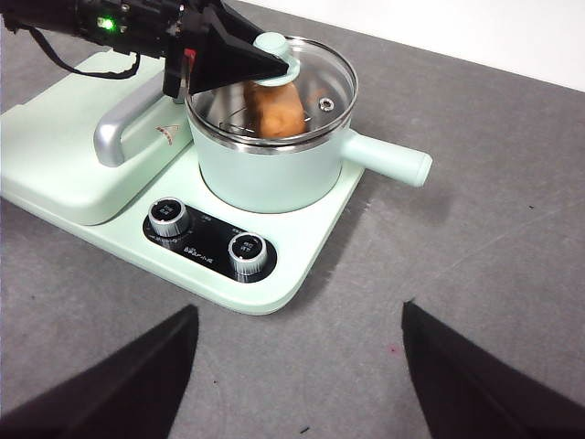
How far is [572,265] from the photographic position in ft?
1.466

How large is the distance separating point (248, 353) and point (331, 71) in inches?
10.83

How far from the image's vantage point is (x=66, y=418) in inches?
2.71

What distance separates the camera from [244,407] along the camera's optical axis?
0.345m

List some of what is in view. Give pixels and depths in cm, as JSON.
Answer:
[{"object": "potato", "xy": [274, 109], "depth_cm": 37.5}, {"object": "small steamer", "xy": [271, 155], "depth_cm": 34.3}, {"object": "griddle cover", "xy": [69, 137], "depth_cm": 40.9}]

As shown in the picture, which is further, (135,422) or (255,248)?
(255,248)

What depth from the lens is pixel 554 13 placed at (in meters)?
0.600

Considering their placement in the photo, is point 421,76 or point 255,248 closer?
point 255,248

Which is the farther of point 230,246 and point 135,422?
point 230,246

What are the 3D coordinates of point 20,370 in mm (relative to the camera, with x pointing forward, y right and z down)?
(354, -240, 132)

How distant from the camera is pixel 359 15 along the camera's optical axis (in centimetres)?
72.1

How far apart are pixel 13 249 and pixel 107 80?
20.7cm

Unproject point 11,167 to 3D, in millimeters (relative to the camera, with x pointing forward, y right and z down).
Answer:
(385, -268, -47)

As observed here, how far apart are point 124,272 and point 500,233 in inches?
16.12

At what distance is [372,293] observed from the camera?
16.39 inches

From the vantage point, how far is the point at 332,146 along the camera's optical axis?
1.202 feet

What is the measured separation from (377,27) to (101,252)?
58.1 cm

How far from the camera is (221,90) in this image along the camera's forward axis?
1.316ft
